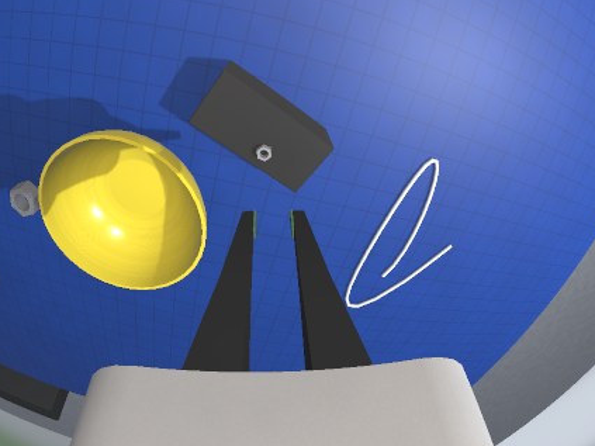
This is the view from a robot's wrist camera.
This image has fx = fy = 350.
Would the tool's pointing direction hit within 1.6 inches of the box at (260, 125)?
Yes
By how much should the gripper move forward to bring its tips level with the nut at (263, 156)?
2.8 inches
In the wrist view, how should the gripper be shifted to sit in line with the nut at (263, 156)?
Left by 0.2 inches, then up by 0.1 inches
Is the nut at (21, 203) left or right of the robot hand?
Left
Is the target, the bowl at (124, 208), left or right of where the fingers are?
Left
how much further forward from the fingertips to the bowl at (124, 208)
4.6 inches
